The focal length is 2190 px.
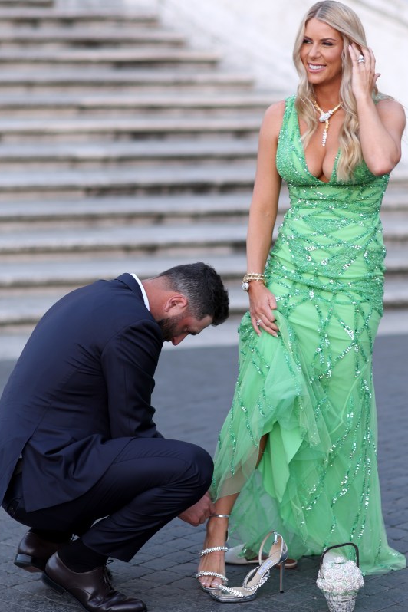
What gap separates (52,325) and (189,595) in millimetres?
1107

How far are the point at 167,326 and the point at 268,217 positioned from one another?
880 millimetres

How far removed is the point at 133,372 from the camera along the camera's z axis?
699 cm

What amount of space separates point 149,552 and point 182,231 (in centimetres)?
1020

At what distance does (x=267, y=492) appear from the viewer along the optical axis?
307 inches

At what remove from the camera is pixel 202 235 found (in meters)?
18.4

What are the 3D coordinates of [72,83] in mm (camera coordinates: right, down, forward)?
(-1323, -2242, 22021)

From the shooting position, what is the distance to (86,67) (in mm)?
23044

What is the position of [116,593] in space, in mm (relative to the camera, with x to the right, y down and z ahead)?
(-294, 964, 7323)

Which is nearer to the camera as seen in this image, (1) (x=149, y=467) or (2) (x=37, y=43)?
(1) (x=149, y=467)

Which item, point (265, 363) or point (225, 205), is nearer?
point (265, 363)

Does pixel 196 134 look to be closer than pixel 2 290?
No

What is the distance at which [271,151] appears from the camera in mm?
7865

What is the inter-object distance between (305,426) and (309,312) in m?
0.44

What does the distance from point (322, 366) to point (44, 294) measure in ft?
31.5

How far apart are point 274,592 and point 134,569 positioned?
27.7 inches

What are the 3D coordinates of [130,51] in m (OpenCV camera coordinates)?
(-0.78, -2.71, 23.26)

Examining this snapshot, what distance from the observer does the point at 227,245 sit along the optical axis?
1842 cm

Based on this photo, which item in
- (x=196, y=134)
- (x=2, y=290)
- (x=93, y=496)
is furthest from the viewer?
(x=196, y=134)

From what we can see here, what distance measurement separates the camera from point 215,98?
22.1 m

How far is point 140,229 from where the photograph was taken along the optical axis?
61.8ft

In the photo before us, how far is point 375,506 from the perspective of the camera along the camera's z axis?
8.03 meters

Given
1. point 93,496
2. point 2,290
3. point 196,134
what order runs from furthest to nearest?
point 196,134 > point 2,290 > point 93,496
